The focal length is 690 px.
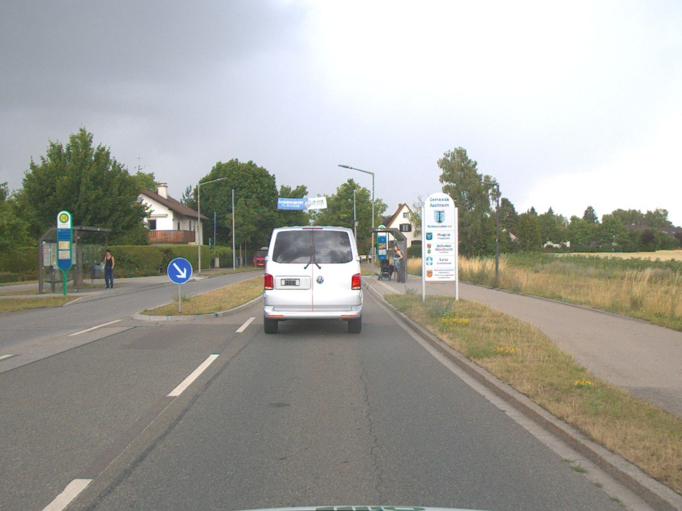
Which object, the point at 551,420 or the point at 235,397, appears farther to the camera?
the point at 235,397

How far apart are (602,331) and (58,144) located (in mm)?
27779

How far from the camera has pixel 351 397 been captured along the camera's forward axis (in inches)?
288

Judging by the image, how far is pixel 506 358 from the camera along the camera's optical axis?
899 centimetres

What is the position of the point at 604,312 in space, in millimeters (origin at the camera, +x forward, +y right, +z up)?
(16333, 6218, -1288)

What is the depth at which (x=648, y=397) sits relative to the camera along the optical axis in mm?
6888

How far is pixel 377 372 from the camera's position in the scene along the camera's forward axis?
346 inches

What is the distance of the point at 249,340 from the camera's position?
12.0m

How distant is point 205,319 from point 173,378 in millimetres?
7461

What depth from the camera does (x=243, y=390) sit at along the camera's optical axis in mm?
7631

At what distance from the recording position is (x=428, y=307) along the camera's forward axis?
52.6 feet

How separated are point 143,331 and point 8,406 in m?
6.44

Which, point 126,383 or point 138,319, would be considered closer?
point 126,383

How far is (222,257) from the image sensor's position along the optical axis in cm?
7400

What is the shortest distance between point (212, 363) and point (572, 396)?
195 inches

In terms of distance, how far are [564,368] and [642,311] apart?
8.26 metres

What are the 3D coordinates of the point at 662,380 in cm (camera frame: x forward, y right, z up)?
(793, 368, -137)

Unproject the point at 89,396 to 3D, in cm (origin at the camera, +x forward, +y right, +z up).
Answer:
(735, -269, -144)

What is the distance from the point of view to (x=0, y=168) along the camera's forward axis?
75.8ft

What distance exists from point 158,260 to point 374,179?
54.8 ft

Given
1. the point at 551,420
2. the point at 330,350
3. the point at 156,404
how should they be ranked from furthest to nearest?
the point at 330,350 > the point at 156,404 > the point at 551,420

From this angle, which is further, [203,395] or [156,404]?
[203,395]

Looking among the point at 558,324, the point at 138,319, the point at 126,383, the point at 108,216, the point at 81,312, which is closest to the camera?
the point at 126,383
